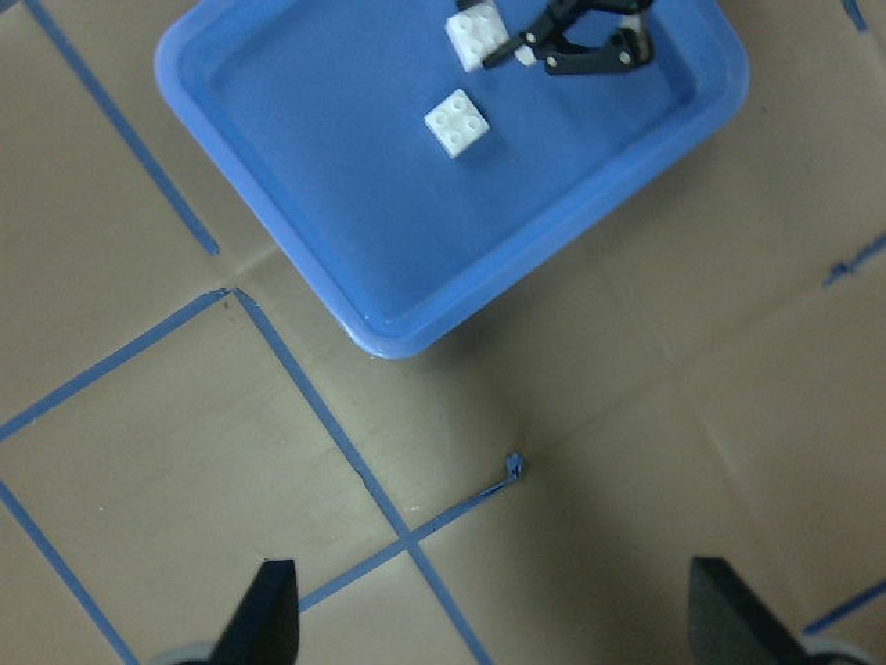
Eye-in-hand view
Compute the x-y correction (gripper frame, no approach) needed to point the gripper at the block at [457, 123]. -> Left by 0.3 inches, up by 6.8 inches.
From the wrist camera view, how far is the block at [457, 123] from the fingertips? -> 14.2 inches.
